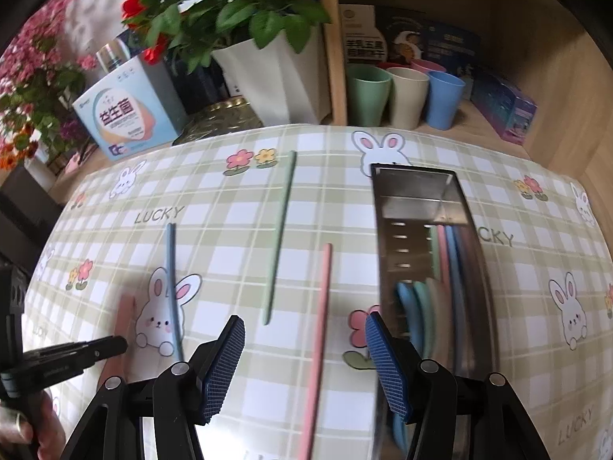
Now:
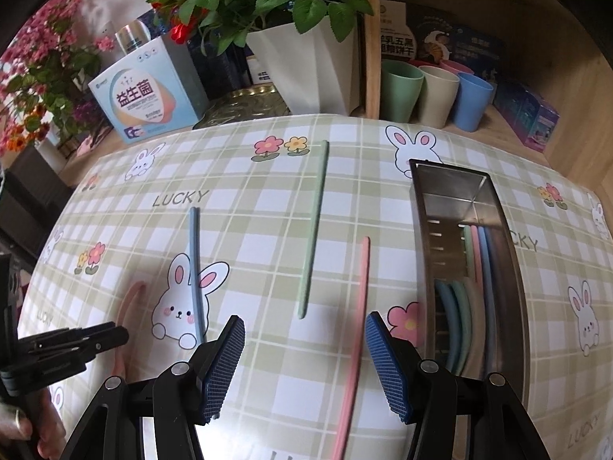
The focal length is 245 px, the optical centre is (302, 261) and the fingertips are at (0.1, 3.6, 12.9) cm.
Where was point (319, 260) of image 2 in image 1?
[282, 268]
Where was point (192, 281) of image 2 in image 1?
[169, 293]
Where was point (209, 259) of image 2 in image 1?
[184, 272]
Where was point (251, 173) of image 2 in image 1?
[222, 188]
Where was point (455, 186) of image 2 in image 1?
[421, 187]
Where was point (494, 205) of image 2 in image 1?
[460, 202]
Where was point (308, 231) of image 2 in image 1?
[272, 241]
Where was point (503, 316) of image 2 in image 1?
[472, 315]
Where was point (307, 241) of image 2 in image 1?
[272, 250]
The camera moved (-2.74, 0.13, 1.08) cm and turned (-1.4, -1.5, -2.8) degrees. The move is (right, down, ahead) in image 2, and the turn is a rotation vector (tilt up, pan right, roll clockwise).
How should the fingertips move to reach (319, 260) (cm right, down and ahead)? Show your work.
Match in image 1: (282, 268)
Lens distortion: small
With the camera's turn undone = (282, 268) rotated by (1.4, 1.5, 2.8) degrees = (288, 261)
Disparity in x = 288 − 319 = -31 px
Pixels from centre = 288 − 302 = -14 px
Depth = (focal length × move right − pixels from centre × move ahead) ÷ disparity = (245 × (-2.74) − (-14) × 1.08) ÷ (-31) = (-671.3 − (-15.12)) ÷ (-31) = -656.18 ÷ (-31) = 21.2 cm
Right of the camera = (x − centre x) × depth ÷ focal length = (319 − 302) × 21.2 ÷ 245 = 1.5 cm
Down from the camera = (y − centre y) × depth ÷ focal length = (260 − 261) × 21.2 ÷ 245 = -0.1 cm
Offset = (right, down, depth) − fingertips = (1.5, -0.1, 21.2) − (0.1, 3.6, 12.9) = (1.4, -3.7, 8.3) cm
Would closing now pinch that exact spot? no
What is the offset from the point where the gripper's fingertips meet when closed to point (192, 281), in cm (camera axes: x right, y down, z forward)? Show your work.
Match in image 1: (169, 293)
Lens distortion: too large to triangulate
Depth by eye ≈ 22.4 cm
Right of the camera ≈ -10.9 cm
Down from the camera ≈ 2.0 cm
Offset = (right, down, depth) − fingertips = (-10.9, 2.0, 22.4) − (0.1, 3.6, 12.9) = (-11.0, -1.6, 9.5) cm
Would closing now pinch that exact spot? no
